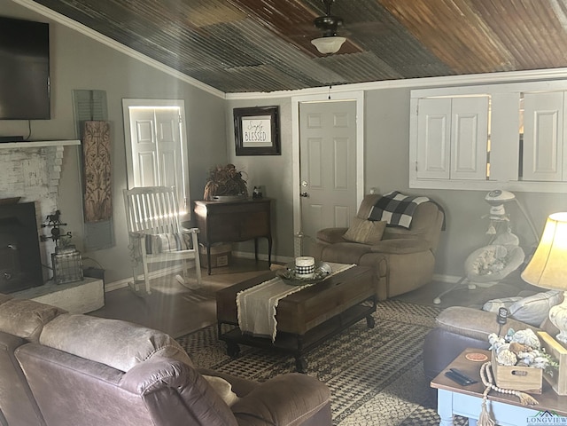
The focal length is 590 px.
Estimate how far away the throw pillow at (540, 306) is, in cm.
292.0
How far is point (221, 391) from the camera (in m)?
2.223
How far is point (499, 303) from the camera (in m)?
3.270
